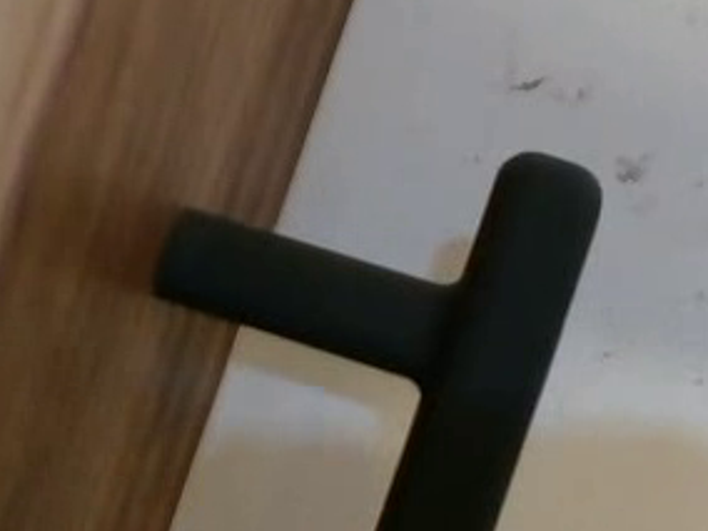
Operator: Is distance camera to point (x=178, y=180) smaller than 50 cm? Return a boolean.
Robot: true
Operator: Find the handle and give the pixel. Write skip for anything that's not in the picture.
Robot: (x=487, y=372)
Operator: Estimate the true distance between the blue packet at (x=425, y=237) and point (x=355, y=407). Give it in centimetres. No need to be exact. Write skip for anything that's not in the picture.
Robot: skip
